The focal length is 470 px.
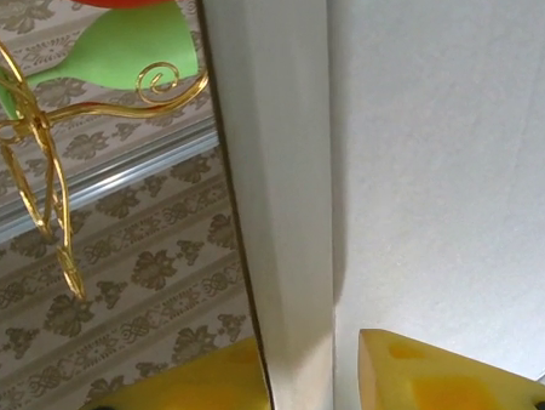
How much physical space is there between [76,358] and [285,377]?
29.07 inches

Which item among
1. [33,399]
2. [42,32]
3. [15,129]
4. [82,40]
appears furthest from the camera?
[33,399]

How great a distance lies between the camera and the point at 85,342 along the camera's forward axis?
74.2cm

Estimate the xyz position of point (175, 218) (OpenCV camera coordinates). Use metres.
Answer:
(-0.164, 0.022, 0.829)

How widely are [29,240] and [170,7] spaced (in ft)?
1.719

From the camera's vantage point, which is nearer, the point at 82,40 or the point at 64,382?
the point at 82,40

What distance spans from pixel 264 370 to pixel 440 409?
0.091 feet

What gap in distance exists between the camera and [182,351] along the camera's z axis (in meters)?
0.747

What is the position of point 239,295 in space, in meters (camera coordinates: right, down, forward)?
(-0.052, 0.145, 0.788)

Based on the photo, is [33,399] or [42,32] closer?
[42,32]

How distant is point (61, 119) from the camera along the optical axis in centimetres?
34.4

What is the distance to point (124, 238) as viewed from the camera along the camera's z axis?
80.7cm

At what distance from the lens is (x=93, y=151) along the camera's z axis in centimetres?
77.9

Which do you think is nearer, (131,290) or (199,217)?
(131,290)

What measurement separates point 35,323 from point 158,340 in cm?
18.0

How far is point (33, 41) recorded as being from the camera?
548mm

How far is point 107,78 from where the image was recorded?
0.440m

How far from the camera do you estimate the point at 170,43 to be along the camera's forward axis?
432 mm

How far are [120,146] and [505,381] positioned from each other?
79.8 cm

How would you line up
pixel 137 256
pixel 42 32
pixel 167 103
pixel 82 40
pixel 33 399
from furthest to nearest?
pixel 137 256 → pixel 33 399 → pixel 42 32 → pixel 82 40 → pixel 167 103

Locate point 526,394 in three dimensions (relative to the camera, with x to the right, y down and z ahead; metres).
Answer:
(0.035, 0.026, 0.064)

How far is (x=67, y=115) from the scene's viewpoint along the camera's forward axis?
0.346 meters

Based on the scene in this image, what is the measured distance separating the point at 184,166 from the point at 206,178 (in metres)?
0.046
